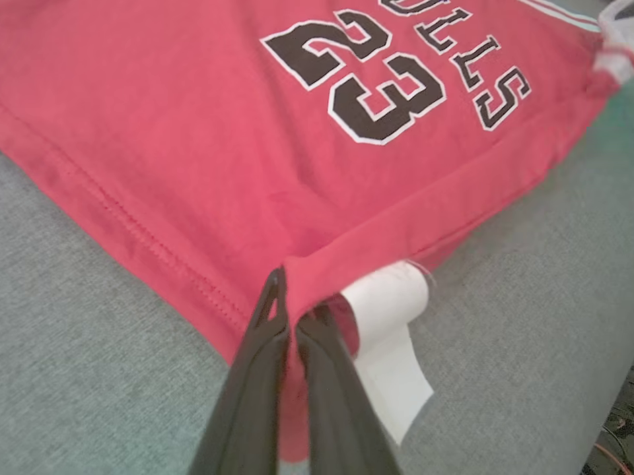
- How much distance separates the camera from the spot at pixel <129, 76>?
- It's 15.2 centimetres away.
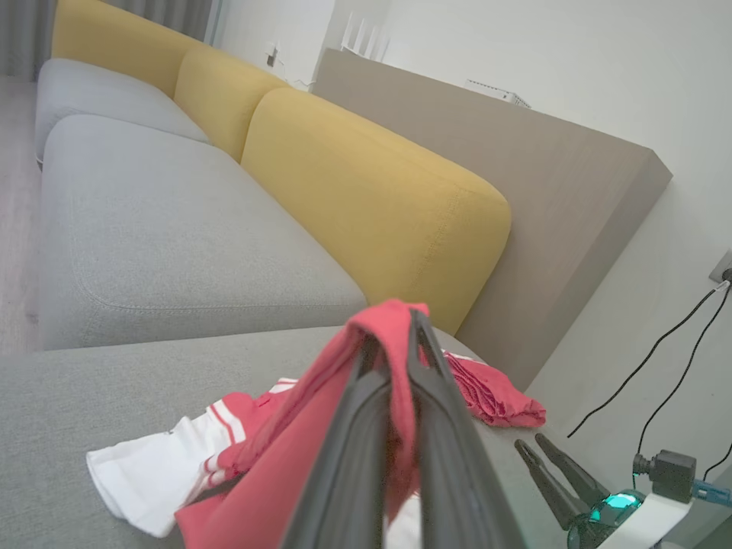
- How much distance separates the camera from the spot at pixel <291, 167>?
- It's 129.1 centimetres away.
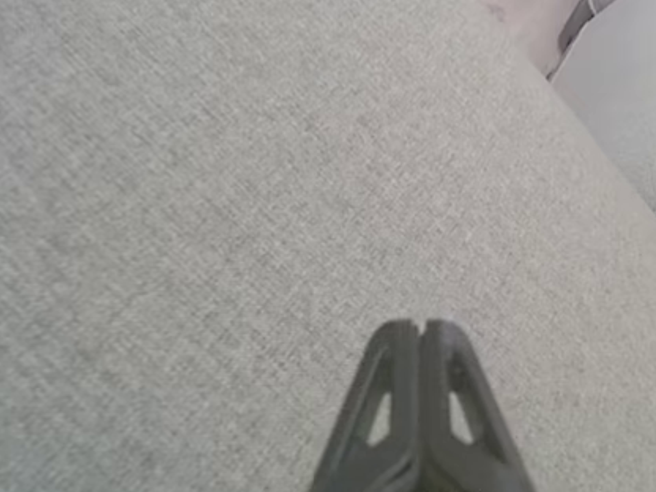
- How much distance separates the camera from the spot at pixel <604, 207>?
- It's 33.9 centimetres away.
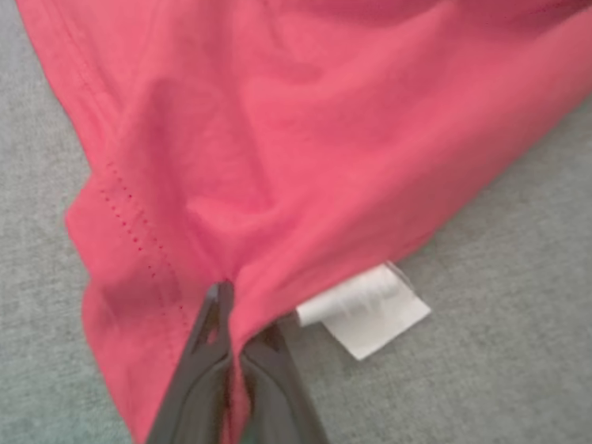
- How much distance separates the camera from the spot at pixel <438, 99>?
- It's 14.3 centimetres away.
